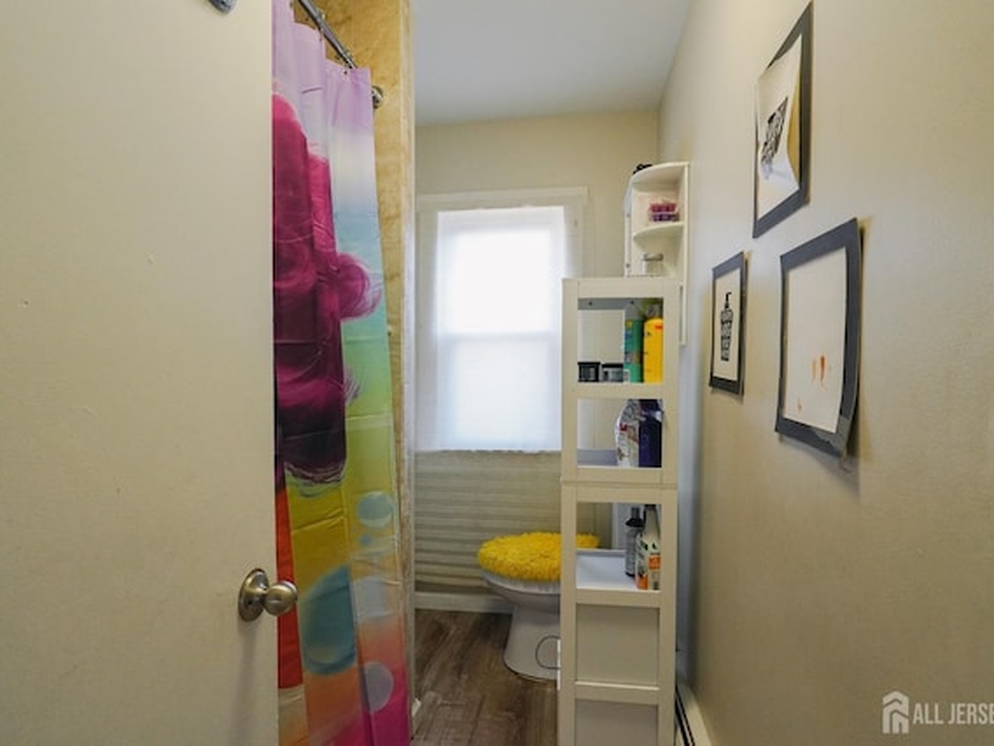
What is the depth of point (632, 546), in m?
1.350
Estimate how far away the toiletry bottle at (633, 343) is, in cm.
129.6
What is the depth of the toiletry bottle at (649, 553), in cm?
126.4
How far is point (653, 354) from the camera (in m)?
1.257
